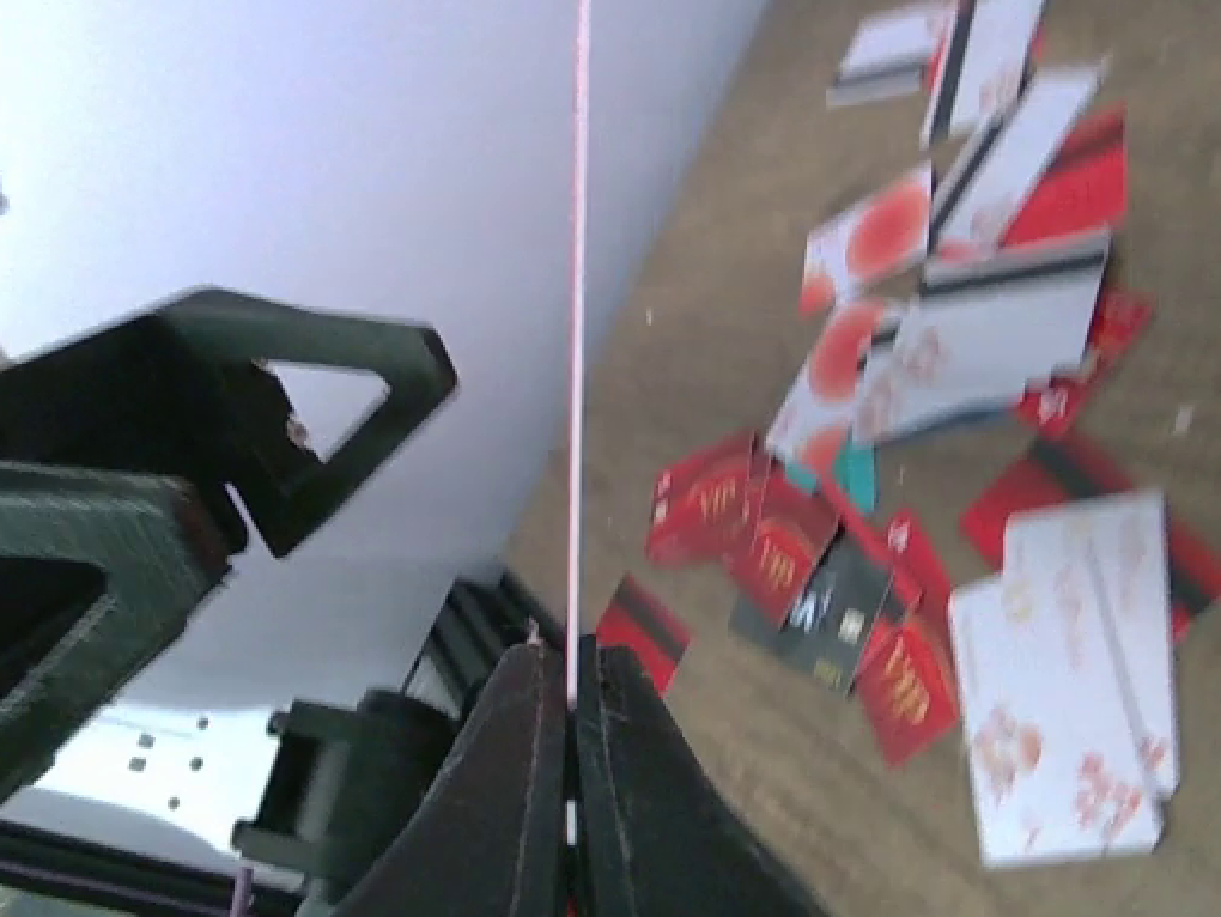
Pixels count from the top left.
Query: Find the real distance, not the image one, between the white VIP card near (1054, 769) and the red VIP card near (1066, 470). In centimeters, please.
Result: 9.7 cm
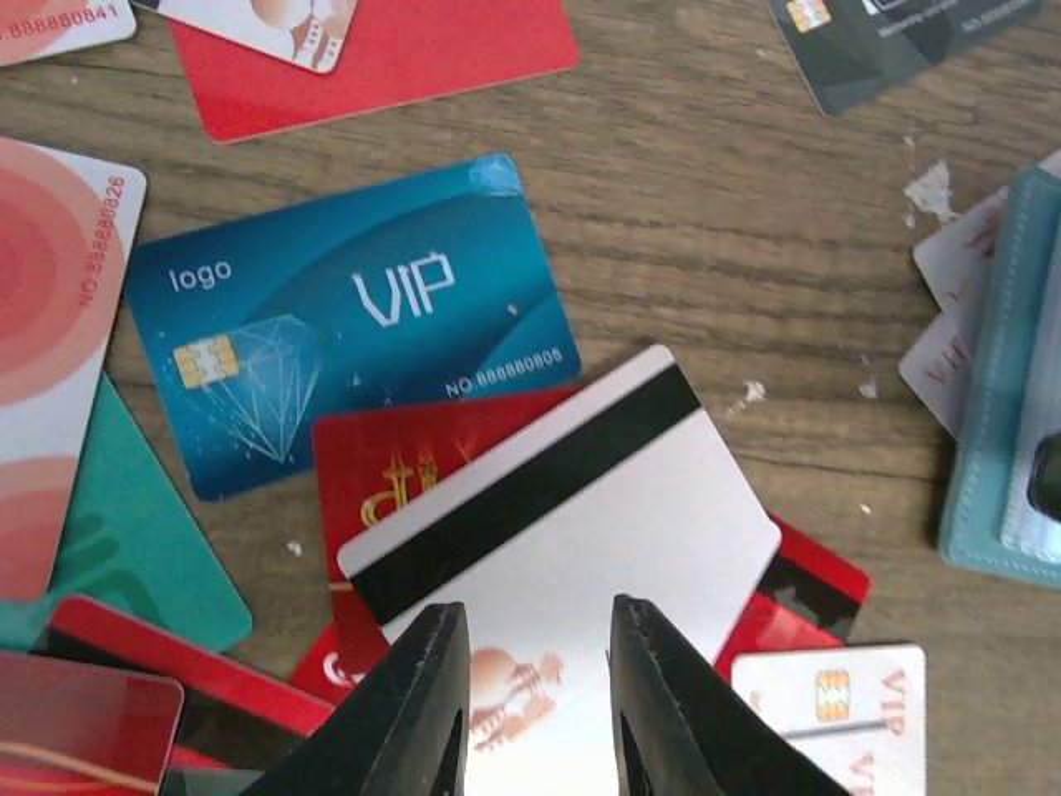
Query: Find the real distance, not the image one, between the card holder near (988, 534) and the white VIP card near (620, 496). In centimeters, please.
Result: 9.7 cm
